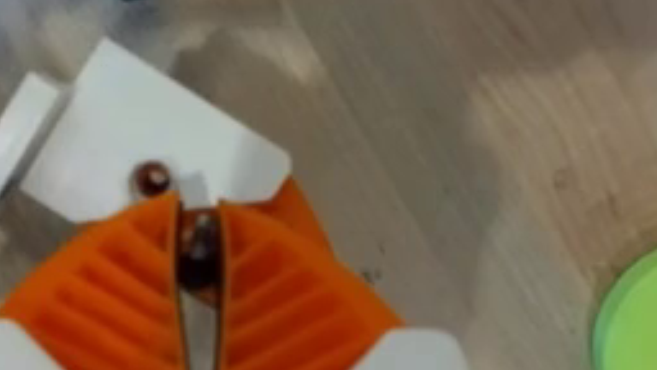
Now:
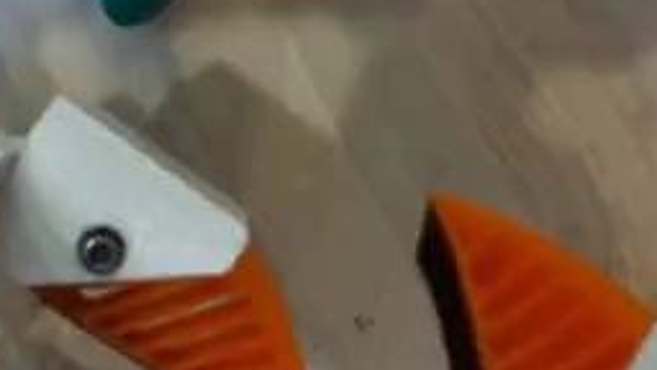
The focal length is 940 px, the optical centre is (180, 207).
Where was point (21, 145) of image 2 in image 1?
[69, 89]
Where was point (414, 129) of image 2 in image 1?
[410, 84]
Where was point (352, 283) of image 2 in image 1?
[358, 236]
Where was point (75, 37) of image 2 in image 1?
[79, 12]
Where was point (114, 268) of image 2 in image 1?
[162, 201]
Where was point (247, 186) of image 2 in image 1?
hidden
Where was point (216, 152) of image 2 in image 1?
hidden
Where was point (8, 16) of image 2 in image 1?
out of view
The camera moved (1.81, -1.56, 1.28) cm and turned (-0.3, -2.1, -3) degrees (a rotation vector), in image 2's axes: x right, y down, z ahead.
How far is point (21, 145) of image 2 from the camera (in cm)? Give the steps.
Same point in image 1: (69, 89)
Lens distortion: small
Without the rotation = (69, 89) rotated by (0.3, 2.1, 3) degrees = (110, 80)
Disparity in x = 110 − 21 = 89 px
Pixels from centre = 110 − 180 = -70 px
Depth = (focal length × move right − pixels from centre × move ahead) / disparity = (940 × 1.81 − (-70) × 1.28) / 89 = (1701.4 − (-89.6)) / 89 = 1791 / 89 = 20.1 cm
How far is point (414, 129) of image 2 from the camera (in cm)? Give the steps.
Same point in image 1: (410, 84)
Lens distortion: small
Without the rotation = (410, 84) rotated by (0.3, 2.1, 3) degrees = (453, 91)
Disparity in x = 453 − 414 = 39 px
Pixels from centre = 453 − 180 = 273 px
Depth = (focal length × move right − pixels from centre × move ahead) / disparity = (940 × 1.81 − 273 × 1.28) / 39 = (1701.4 − 349.44) / 39 = 1351.96 / 39 = 34.7 cm
